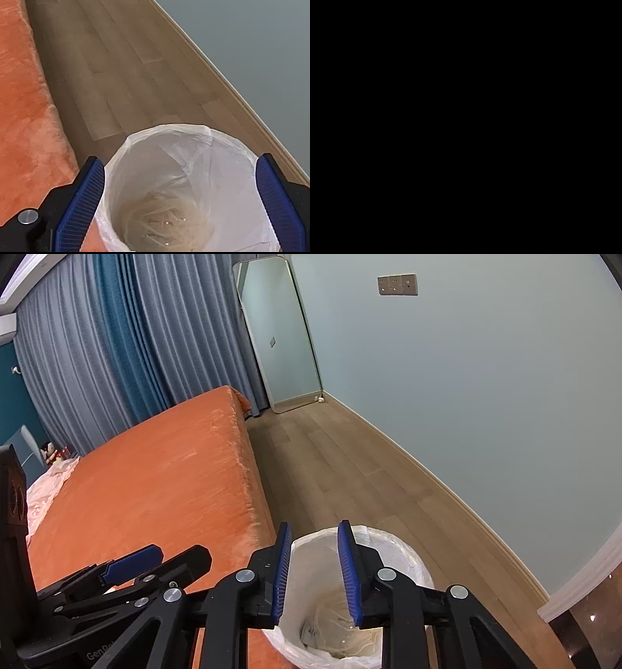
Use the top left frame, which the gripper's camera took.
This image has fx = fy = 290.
- The surface at (124, 76) from the surface at (42, 39), distance? Answer in m. Round it. Digits only.
= 0.43
- Estimate depth: the surface at (57, 75). Answer in m. Round it. Digits only.
= 1.10
- What's the length of the vector from the surface at (142, 88) to the surface at (57, 75)? Answer in m. Round it. Digits only.
= 0.36
- Depth reading at the surface at (54, 76)? Answer in m. Round it. Digits only.
= 1.10
- What's the depth of the surface at (142, 88) in this frame? Answer in m. Round it. Digits only.
= 1.17
